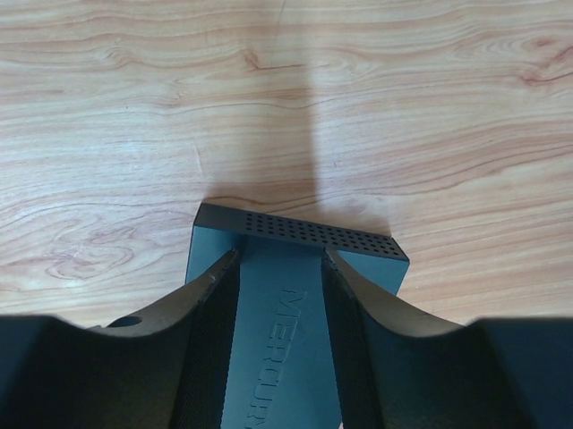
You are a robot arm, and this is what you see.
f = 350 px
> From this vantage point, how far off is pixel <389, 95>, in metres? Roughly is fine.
0.15 metres or so.
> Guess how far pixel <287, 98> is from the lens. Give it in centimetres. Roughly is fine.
15 centimetres.
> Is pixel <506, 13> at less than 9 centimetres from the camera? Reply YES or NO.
NO
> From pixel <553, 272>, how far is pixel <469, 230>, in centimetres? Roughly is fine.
They're about 6 centimetres apart.
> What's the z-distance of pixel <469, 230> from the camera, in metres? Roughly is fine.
Depth: 0.18 metres.
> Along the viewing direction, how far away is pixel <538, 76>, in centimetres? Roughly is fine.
Roughly 15 centimetres from the viewpoint.
